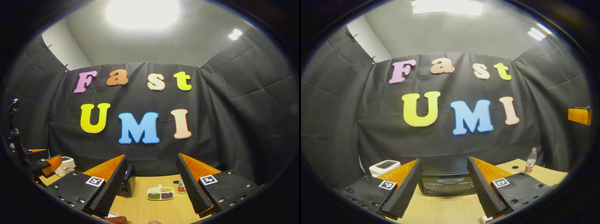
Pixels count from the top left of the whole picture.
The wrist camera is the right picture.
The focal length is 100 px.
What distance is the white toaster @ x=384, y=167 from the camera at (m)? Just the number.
0.412
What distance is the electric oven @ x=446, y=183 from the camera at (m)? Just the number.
0.327
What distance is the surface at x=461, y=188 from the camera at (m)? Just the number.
0.332
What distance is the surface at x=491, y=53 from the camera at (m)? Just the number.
1.825
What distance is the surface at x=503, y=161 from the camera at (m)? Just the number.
0.703
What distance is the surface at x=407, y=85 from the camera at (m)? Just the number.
0.889
